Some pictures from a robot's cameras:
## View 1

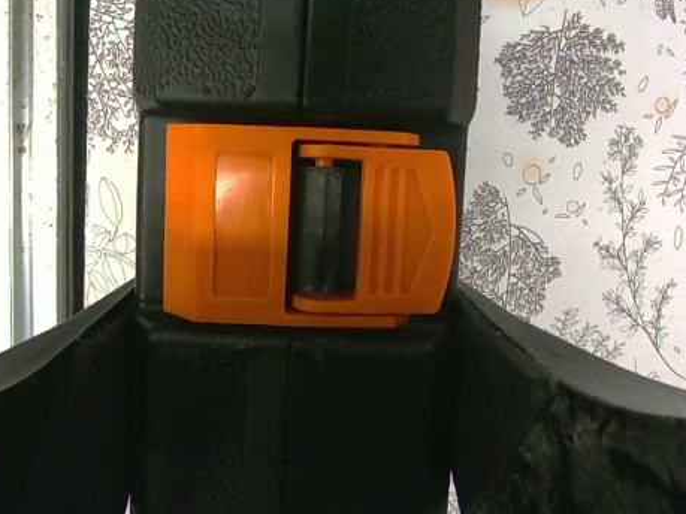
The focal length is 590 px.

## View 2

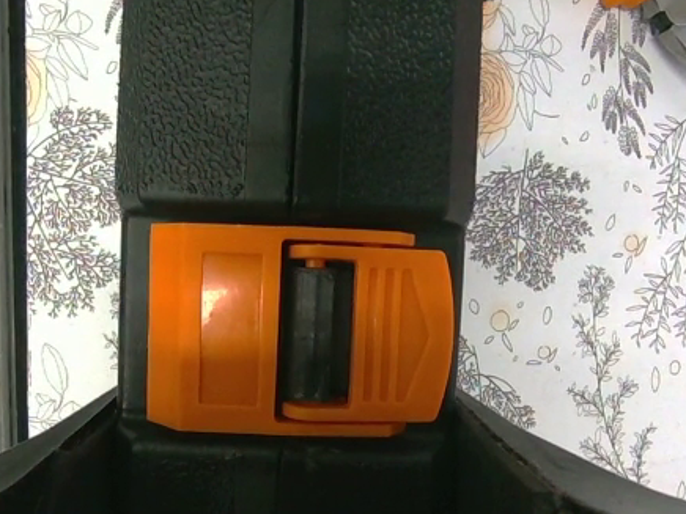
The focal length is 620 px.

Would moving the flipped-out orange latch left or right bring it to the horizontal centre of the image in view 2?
Right.
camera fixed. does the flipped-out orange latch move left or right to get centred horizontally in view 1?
Right.
